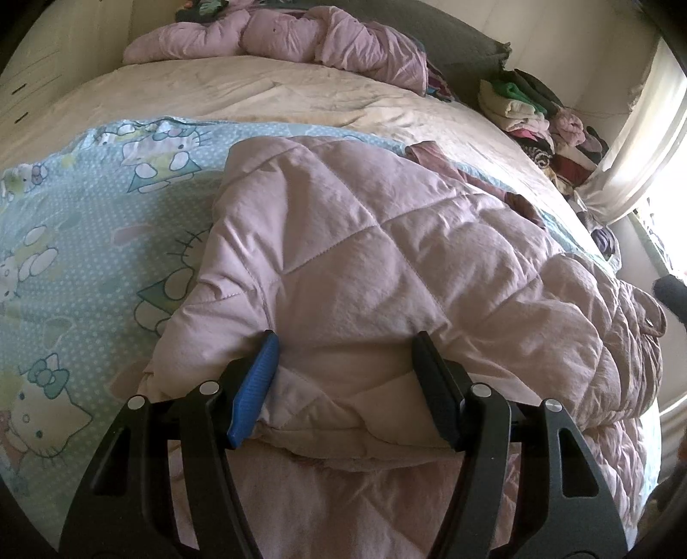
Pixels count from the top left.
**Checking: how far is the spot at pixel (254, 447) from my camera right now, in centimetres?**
8.9 centimetres

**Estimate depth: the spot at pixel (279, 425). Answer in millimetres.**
90 millimetres

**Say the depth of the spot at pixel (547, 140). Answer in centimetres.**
105.0 centimetres

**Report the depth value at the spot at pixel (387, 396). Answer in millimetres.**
98 millimetres

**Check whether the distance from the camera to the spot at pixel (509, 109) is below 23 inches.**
no

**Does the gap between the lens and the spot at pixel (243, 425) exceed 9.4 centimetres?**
no

